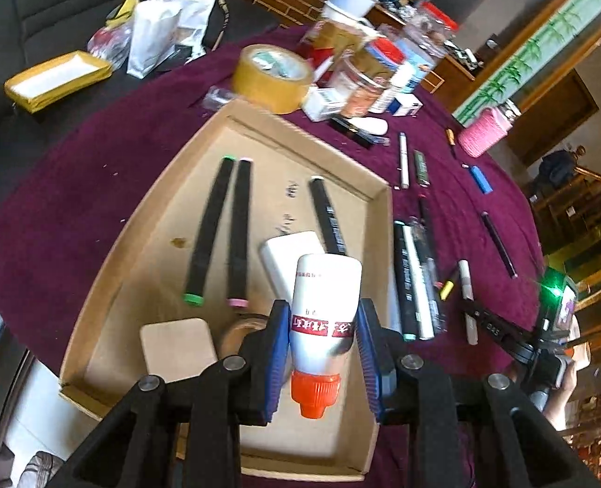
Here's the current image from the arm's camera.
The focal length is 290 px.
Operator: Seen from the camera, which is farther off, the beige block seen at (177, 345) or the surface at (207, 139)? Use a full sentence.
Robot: Out of the beige block seen at (177, 345) and the surface at (207, 139), the one further from the camera is the surface at (207, 139).
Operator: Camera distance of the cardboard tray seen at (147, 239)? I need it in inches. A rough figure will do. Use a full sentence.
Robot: Along the camera's viewing axis, the cardboard tray seen at (147, 239) is 8 inches out.
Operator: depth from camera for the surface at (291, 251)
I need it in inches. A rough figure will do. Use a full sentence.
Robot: The range from the camera to the surface at (291, 251) is 9 inches.
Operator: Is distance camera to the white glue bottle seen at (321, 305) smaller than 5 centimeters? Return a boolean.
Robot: False
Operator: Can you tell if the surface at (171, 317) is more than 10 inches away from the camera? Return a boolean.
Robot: False
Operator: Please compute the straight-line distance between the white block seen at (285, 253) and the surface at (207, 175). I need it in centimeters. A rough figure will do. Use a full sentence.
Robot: In the real scene, the white block seen at (285, 253) and the surface at (207, 175) are separated by 11 centimeters, point to point.
